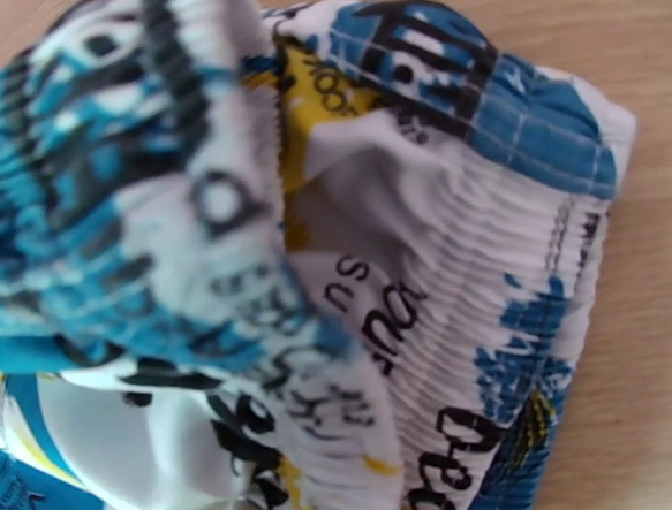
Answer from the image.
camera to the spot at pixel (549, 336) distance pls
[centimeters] Approx. 7.0 cm
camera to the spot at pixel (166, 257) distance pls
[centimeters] Approx. 4.6 cm
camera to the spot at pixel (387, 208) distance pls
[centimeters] Approx. 6.9 cm
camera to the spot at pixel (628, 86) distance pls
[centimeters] Approx. 7.1 cm
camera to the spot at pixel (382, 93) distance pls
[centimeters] Approx. 6.8 cm
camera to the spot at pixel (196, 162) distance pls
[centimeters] Approx. 4.5 cm
